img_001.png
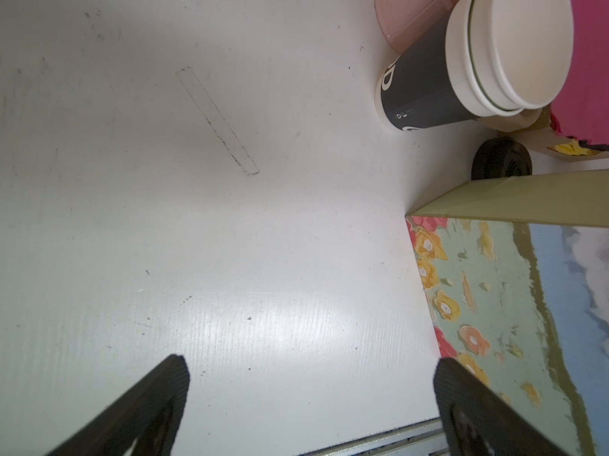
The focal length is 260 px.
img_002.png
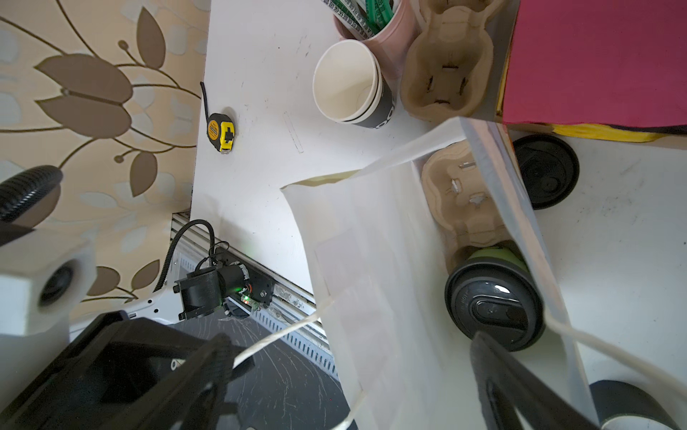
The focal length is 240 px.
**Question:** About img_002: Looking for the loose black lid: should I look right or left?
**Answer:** right

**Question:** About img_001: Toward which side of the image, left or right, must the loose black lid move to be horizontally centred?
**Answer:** left

